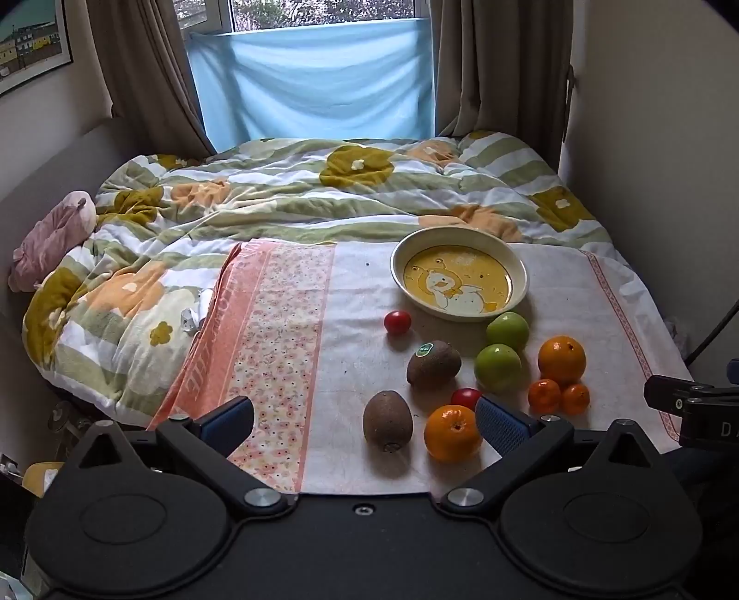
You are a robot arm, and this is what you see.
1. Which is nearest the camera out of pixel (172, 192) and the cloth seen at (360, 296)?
Going with the cloth seen at (360, 296).
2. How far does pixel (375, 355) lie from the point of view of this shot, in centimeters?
Around 41.9 cm.
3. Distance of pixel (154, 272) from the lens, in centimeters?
That's 86.6 cm.
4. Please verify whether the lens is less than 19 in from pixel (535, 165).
No.
